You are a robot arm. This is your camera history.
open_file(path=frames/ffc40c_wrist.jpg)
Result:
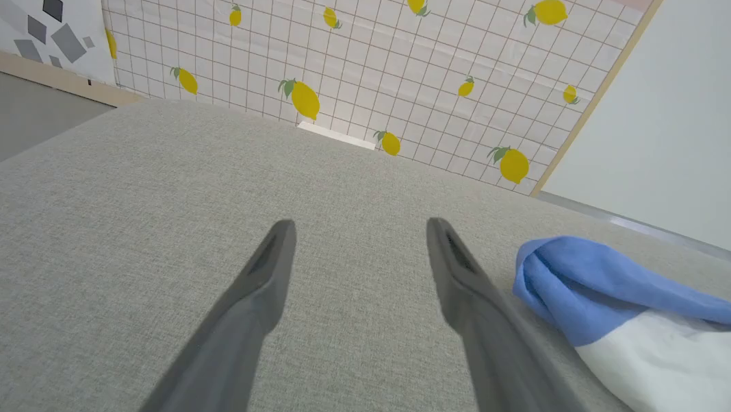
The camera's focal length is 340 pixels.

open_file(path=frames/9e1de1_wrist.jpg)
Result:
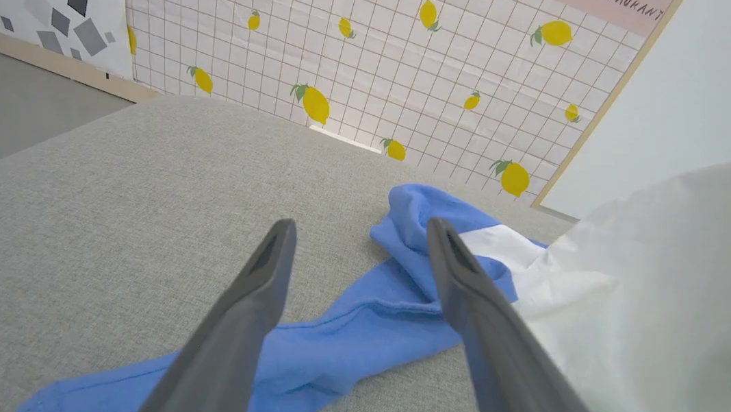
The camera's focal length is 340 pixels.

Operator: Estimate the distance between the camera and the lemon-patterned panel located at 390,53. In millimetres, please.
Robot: In camera coordinates, the lemon-patterned panel located at 390,53 has a depth of 817 millimeters.
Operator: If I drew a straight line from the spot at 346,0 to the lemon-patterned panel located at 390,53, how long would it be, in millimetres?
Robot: From the spot at 346,0 to the lemon-patterned panel located at 390,53 it is 157 millimeters.
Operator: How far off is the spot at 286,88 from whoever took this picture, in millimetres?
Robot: The spot at 286,88 appears at a camera distance of 905 millimeters.
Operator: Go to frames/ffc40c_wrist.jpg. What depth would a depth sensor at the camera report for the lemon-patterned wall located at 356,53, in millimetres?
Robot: The depth of the lemon-patterned wall located at 356,53 is 802 millimeters.
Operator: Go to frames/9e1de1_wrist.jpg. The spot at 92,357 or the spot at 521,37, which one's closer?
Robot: From the camera's viewpoint, the closer of the spot at 521,37 and the spot at 92,357 is the spot at 92,357.
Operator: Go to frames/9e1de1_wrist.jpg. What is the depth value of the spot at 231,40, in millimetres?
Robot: The spot at 231,40 has a depth from the camera of 859 millimeters.
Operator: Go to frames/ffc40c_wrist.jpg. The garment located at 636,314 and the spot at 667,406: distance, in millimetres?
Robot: The spot at 667,406 lies at a distance from the garment located at 636,314 of about 57 millimeters.
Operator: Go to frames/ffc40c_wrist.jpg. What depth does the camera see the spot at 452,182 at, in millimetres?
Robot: Along the camera's viewing axis, the spot at 452,182 is 396 millimeters out.
